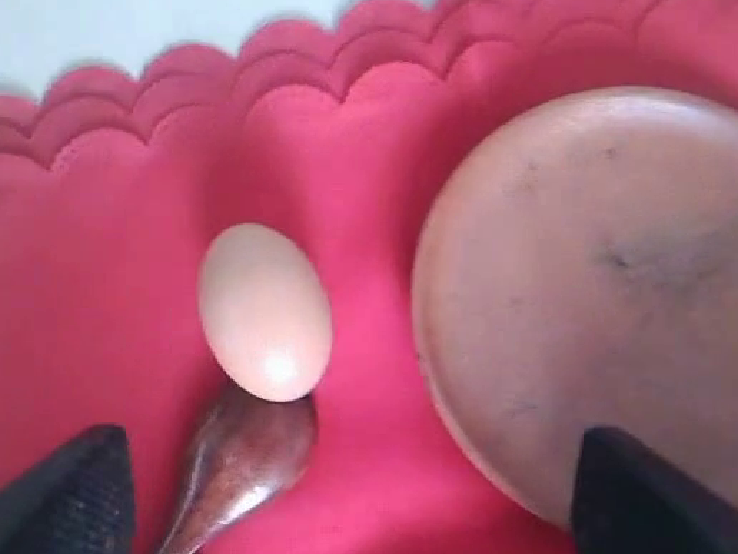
(1) Hey, is the smooth egg within 6 centimeters of your fingertips right now? Return JSON.
Solution: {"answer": false}
(2) How much more must the gripper move forward for its fingers to be level with the red cloth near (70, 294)? Measure in centimetres. Return JSON.
Solution: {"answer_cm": 13.6}
(3) remaining TCP advance to the round matte brown plate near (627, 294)? Measure in centimetres. Return JSON.
Solution: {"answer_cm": 12.3}
(4) how much to nudge the hand left or right for the red cloth
Measure in centimetres. Return JSON. Count left as positive.
Solution: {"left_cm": 10.0}
(5) Is the round matte brown plate to the gripper's left or to its right? Return JSON.
Solution: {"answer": "right"}
